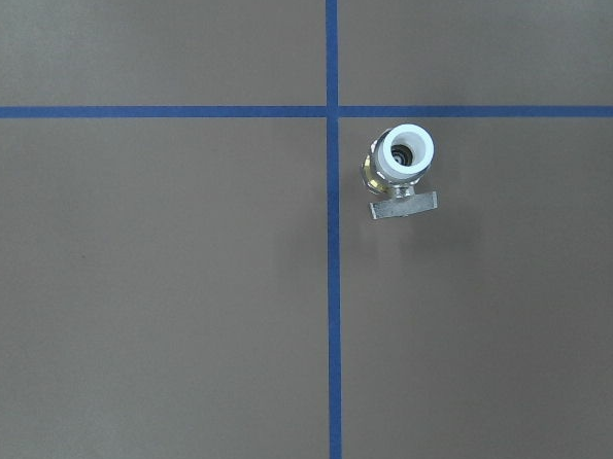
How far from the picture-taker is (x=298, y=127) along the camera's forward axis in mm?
404

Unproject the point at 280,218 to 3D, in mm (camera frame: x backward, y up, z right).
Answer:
(-399, 9, -22)

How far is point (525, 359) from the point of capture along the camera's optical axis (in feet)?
1.305

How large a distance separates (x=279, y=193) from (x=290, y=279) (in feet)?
0.236

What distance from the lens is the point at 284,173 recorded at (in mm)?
401

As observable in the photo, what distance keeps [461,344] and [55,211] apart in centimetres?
35.4

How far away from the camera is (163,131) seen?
40.1 cm

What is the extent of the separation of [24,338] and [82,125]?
183mm

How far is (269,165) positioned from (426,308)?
17.7 cm

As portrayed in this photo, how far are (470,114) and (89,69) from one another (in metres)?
0.326

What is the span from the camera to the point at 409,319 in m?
0.397

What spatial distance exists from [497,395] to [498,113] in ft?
0.776

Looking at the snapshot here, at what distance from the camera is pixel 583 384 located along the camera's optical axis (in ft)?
1.304

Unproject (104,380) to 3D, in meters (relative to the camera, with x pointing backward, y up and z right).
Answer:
(-0.388, -0.123, -0.165)

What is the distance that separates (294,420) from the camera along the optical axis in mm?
390

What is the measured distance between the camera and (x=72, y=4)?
0.406 meters

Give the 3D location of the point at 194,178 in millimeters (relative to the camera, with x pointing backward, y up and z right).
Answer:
(-399, 43, -94)

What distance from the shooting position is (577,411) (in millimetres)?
396
